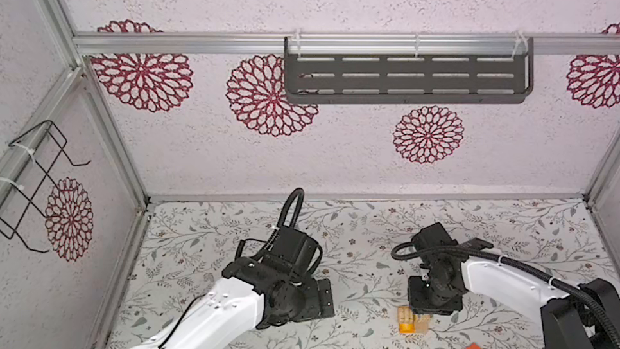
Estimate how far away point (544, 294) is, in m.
0.58
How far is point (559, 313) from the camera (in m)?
0.54
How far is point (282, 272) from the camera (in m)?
0.64
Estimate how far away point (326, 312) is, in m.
0.80
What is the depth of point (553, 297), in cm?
57.0
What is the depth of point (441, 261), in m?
0.75
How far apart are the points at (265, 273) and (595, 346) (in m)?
0.41
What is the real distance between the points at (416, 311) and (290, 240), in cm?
33.6
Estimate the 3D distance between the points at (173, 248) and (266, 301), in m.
0.61
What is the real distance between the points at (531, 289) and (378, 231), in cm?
59.5
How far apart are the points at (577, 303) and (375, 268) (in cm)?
56.7
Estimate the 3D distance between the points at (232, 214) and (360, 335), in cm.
46.8
